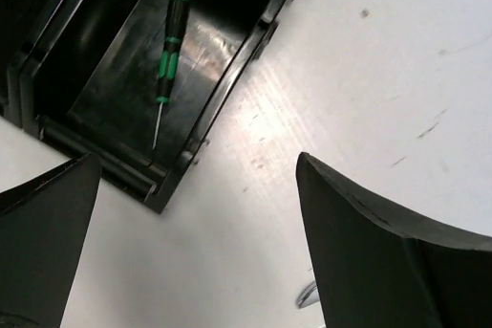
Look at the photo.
Query: how far ahead along the gripper direction is the green-black screwdriver at x=178, y=10
A. 10.6 cm
B. 30.1 cm
C. 6.2 cm
D. 17.8 cm
Result: D
Query: does the tool need to go right to center on the green-black screwdriver at x=178, y=10
A. Yes
B. No
Result: B
